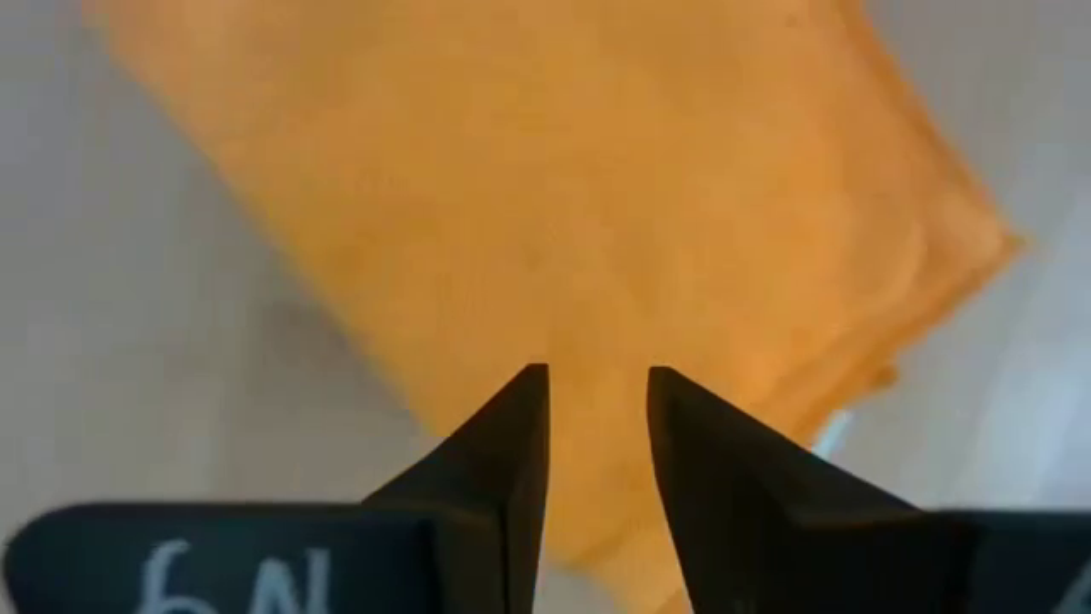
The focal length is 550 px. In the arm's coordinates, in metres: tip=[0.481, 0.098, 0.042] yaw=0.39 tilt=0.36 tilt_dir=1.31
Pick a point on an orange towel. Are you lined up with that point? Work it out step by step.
Orange towel: at (604, 188)
Going straight down, the gripper lands at: (541, 358)
Error right in the image: about 0.017 m
Error up in the image: about 0.050 m
Image right, in the arm's axes = (cos(yaw), sin(yaw)) = (cos(0.39), sin(0.39)) = (0.925, 0.380)
Image up, in the arm's axes = (-sin(yaw), cos(yaw)) = (-0.380, 0.925)
Move = error right * image right + error up * image up = 0.017 * (0.925, 0.380) + 0.050 * (-0.380, 0.925) = (-0.003, 0.053) m
New position = tip + move = (0.481, 0.098) + (-0.003, 0.053) = (0.478, 0.151) m
Length of the move = sqrt((-0.003)^2 + 0.053^2) = 0.053 m
Lined up (within 0.02 m)? 0.053 >= 0.02, so no
